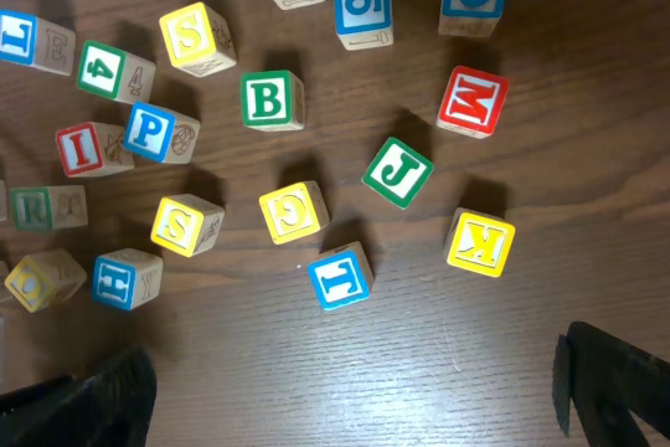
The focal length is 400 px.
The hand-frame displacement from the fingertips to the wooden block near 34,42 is 19.7 cm left, 6.9 cm up and 20.1 cm forward.
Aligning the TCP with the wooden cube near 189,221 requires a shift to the left.
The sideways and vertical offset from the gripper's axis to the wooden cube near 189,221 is 9.7 cm left and 3.1 cm down.
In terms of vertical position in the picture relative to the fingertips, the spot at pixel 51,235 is further up.
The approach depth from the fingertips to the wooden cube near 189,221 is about 15.2 cm.
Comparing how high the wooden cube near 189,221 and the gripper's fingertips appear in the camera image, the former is higher.
